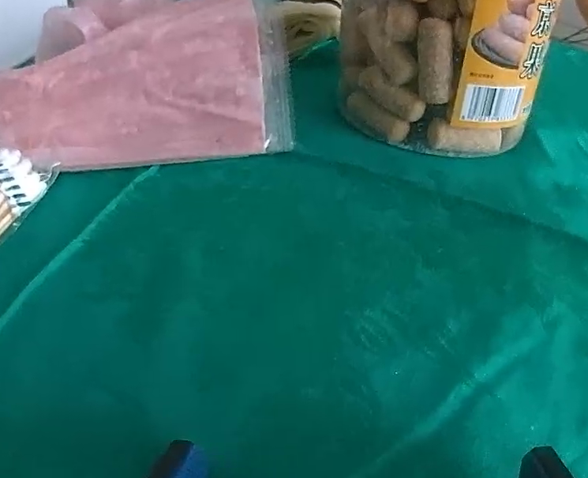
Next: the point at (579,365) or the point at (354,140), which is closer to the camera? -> The point at (579,365).
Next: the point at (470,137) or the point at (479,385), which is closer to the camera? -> The point at (479,385).
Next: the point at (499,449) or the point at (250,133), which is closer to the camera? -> The point at (499,449).
